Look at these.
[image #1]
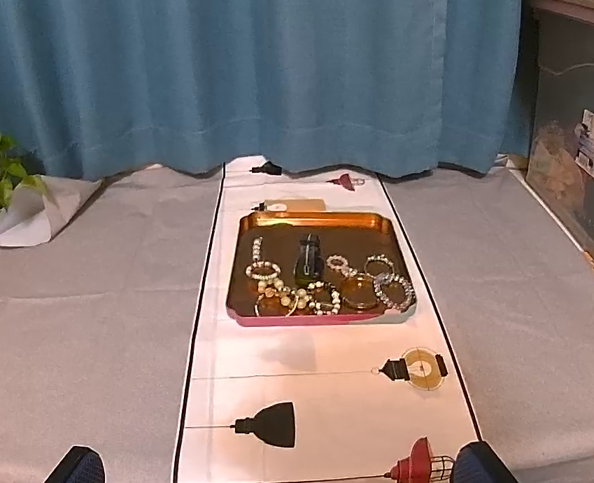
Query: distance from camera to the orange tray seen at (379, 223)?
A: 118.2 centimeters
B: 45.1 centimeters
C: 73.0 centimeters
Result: C
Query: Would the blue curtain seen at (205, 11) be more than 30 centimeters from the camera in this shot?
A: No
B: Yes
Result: B
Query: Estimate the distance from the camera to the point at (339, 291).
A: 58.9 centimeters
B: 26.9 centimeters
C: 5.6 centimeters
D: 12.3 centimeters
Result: A
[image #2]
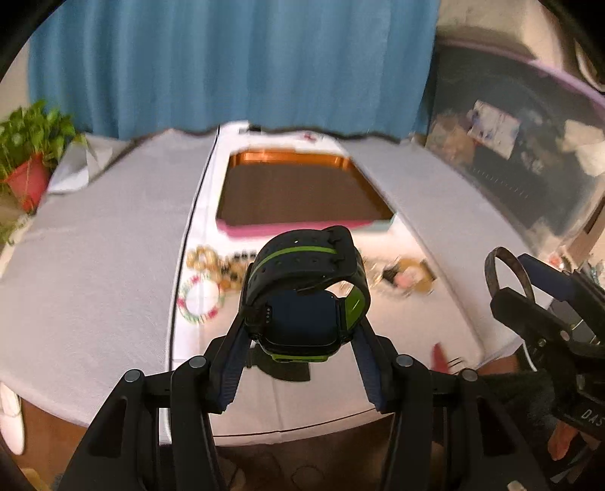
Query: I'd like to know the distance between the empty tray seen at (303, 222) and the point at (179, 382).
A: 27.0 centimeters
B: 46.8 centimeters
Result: A
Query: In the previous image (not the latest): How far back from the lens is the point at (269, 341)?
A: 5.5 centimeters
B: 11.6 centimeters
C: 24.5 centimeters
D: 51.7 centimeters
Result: D
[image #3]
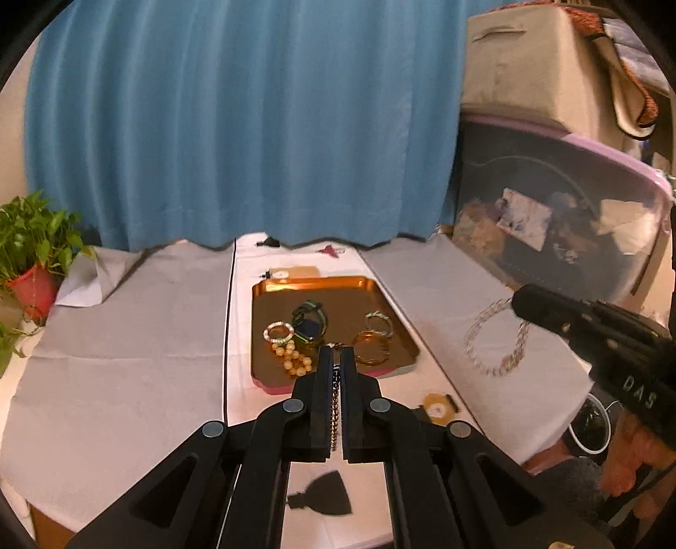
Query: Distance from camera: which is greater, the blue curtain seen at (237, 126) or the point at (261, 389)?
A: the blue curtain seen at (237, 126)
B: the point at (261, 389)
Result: A
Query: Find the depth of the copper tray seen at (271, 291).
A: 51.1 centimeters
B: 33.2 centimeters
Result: A
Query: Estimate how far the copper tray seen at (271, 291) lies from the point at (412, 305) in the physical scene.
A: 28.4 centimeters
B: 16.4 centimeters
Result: A
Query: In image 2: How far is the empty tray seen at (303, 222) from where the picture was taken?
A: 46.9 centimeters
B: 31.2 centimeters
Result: B
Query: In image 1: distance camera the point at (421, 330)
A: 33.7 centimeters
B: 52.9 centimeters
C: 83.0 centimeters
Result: B
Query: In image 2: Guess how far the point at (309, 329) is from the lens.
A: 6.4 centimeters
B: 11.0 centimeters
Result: B
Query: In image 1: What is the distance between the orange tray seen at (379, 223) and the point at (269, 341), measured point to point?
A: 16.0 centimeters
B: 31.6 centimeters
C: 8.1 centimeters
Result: B
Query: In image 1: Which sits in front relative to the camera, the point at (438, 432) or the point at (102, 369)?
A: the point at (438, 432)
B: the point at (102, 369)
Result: A
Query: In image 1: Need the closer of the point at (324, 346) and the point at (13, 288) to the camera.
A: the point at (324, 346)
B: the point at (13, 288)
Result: A
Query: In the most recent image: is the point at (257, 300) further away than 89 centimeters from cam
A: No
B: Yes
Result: A
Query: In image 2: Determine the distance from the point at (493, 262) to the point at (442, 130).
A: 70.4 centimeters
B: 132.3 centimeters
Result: A
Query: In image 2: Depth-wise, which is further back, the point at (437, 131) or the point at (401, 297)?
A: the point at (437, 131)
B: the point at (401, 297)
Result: A
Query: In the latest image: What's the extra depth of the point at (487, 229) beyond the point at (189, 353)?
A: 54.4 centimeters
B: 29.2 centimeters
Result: B
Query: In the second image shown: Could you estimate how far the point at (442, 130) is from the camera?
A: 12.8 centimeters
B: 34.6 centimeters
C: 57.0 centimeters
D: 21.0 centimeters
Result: C
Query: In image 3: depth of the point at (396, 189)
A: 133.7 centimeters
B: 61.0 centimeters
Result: B
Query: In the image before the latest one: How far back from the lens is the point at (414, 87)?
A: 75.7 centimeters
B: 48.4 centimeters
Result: B
